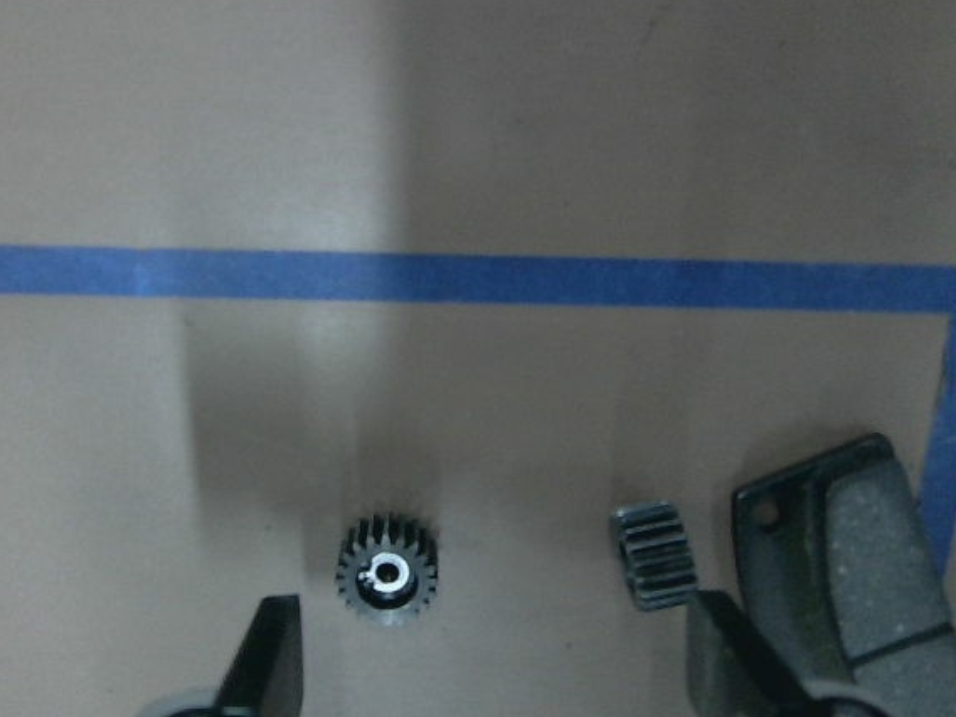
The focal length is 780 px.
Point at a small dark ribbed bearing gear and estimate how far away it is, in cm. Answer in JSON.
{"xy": [648, 529], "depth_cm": 16.9}
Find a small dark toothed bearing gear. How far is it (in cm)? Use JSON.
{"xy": [386, 568], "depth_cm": 16.7}
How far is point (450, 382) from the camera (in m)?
0.164
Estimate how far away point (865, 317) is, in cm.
16.2
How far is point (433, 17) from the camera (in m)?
0.146
